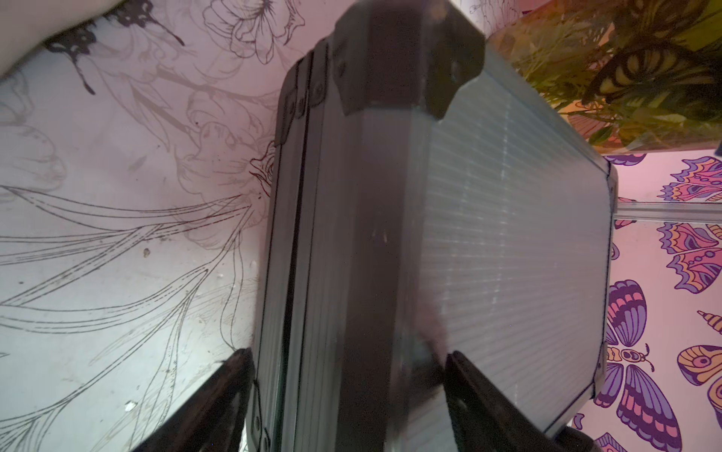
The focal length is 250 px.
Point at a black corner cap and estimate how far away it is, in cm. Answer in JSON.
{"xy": [407, 51], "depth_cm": 8.0}
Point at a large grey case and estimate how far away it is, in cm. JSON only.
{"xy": [440, 220], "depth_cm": 9.2}
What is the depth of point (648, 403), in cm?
55.7
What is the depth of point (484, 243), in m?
0.11
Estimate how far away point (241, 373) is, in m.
0.09
